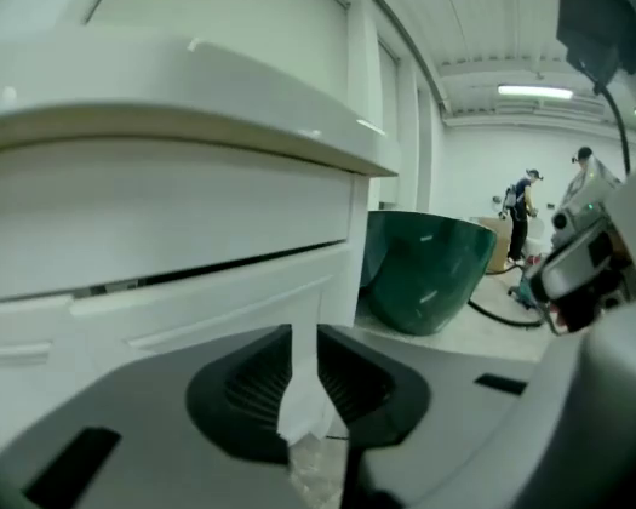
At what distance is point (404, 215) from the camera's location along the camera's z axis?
1.983 ft

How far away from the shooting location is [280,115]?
0.10 metres

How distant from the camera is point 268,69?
82mm

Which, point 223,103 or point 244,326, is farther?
point 244,326

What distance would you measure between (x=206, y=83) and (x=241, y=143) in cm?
5.6

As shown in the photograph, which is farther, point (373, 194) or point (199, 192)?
point (373, 194)

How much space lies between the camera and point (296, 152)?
0.492 ft

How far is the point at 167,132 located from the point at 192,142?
19 mm

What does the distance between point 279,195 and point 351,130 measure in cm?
9.7

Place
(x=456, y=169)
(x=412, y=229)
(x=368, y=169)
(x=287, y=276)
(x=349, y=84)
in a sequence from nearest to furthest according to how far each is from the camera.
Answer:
(x=287, y=276) → (x=368, y=169) → (x=412, y=229) → (x=349, y=84) → (x=456, y=169)

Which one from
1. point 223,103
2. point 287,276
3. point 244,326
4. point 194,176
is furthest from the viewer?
point 287,276

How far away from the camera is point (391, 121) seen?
1.58 m

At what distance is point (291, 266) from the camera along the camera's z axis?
18.8 cm

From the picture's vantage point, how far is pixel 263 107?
0.09 metres

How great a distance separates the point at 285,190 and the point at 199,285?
0.11 m

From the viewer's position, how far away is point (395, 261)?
2.414ft

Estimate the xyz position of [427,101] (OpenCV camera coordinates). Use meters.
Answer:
(1.689, -2.251, 1.987)

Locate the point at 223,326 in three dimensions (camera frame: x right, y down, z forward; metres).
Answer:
(-0.082, 0.065, 0.145)

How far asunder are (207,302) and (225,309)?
0.059 ft

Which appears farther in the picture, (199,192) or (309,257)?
(309,257)

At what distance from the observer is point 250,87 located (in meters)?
0.08

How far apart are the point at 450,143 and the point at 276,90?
14.507 feet

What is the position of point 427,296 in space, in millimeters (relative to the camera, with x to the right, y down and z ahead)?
(470, 186, 731)
